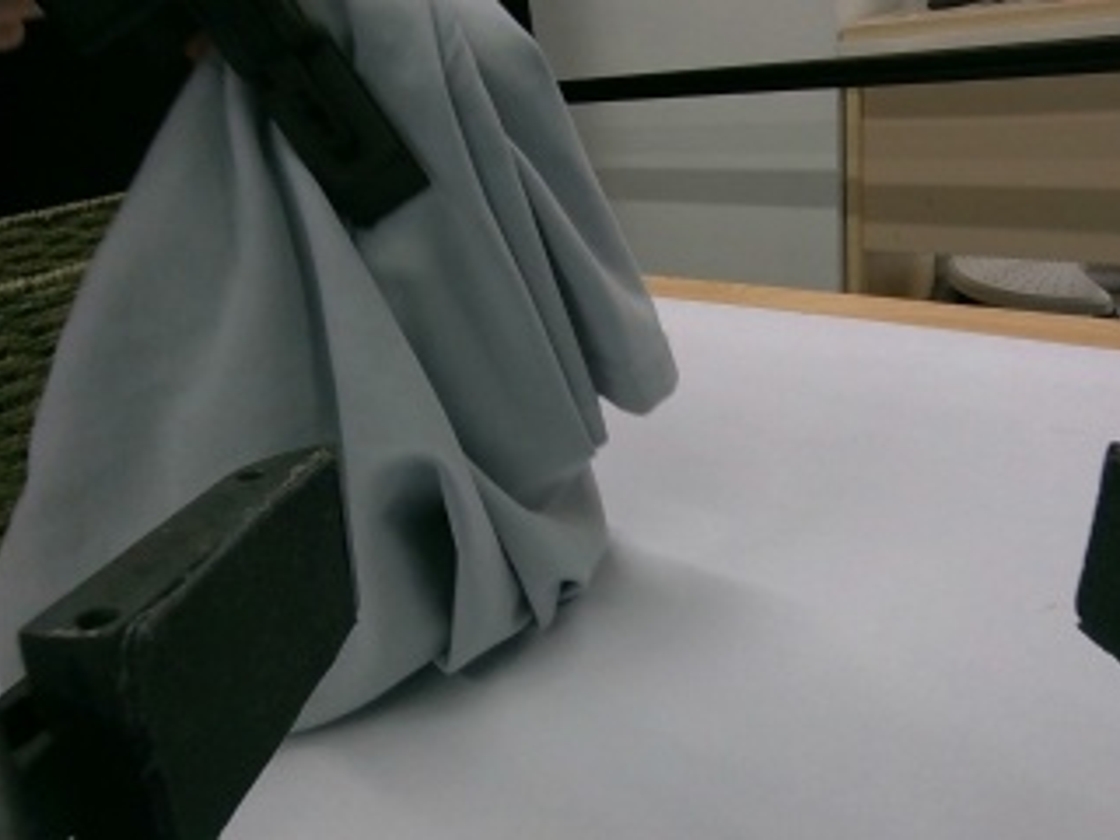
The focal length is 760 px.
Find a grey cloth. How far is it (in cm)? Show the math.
Position in the image: (418, 341)
Opposite edges: (81, 296), (604, 436)
Size in the image = √((604 − 81)² + (436 − 296)²) = 541 px
Actual size ≈ 14.7 cm
Distance = focal length × actual size ÷ size in the image = 760 × 14.7 ÷ 541 = 20.7 cm
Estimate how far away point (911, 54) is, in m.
1.055
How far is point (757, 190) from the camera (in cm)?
161.9
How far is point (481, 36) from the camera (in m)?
0.210
